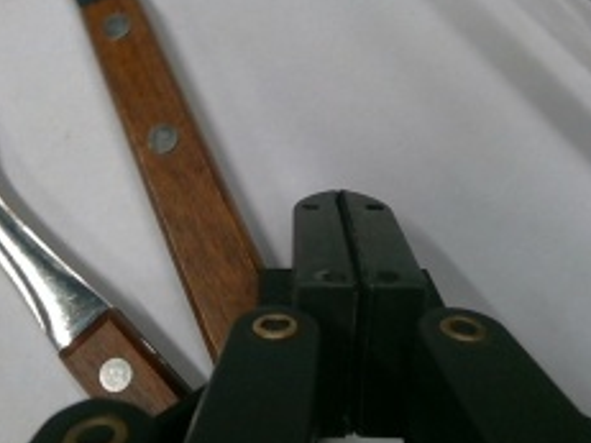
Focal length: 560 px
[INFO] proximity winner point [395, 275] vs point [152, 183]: point [395, 275]
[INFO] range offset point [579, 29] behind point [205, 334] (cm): 3.3
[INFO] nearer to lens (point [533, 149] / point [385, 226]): point [385, 226]
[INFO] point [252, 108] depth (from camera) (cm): 11.8
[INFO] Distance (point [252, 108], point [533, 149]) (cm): 6.0
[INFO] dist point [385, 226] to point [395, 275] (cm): 1.3
